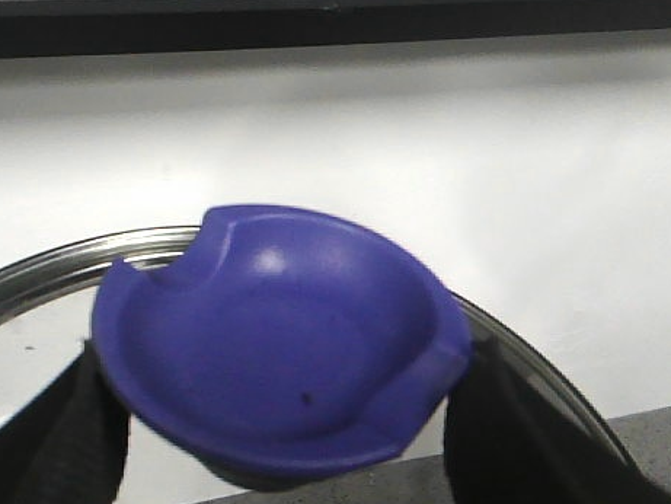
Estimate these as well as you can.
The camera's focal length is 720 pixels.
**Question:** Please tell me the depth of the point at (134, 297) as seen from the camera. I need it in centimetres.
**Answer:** Estimated at 11.4 centimetres.

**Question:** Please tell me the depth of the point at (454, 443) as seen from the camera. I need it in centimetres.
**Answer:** Estimated at 10.0 centimetres.

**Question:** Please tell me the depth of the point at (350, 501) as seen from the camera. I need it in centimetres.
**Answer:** Estimated at 48.4 centimetres.

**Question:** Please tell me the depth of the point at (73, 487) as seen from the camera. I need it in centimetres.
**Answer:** Estimated at 7.3 centimetres.

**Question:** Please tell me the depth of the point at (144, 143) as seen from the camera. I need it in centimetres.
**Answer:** Estimated at 34.2 centimetres.

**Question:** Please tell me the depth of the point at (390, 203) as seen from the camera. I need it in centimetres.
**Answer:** Estimated at 40.6 centimetres.

